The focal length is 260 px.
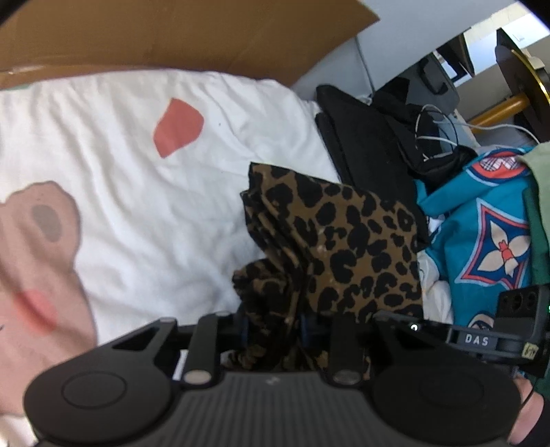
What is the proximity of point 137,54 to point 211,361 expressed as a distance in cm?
35.1

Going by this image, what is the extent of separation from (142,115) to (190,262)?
164mm

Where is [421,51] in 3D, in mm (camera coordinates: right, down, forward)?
(283, -367, 314)

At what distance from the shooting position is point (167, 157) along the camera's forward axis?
21.7 centimetres

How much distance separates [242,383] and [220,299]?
0.464 feet

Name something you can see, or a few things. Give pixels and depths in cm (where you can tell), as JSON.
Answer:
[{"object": "teal printed cloth", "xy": [481, 224], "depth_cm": 36.1}, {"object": "leopard-print garment", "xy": [343, 240]}, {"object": "white cartoon-print bed cover", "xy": [154, 224], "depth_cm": 19.3}]

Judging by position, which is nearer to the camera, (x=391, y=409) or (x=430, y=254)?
(x=391, y=409)

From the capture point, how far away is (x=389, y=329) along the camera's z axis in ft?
0.268

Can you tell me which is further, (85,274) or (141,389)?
(85,274)

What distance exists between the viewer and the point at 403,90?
1.823 feet

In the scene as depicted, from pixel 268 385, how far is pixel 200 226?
176mm

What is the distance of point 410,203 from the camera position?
0.422 meters

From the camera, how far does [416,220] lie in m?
0.417

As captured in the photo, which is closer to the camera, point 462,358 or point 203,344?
point 462,358

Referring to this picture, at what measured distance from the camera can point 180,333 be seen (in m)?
0.090

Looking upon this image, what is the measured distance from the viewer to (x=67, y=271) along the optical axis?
14.0 cm

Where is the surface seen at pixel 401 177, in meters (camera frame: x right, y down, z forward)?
(0.246, -0.126, 0.429)

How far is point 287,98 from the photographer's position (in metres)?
0.312
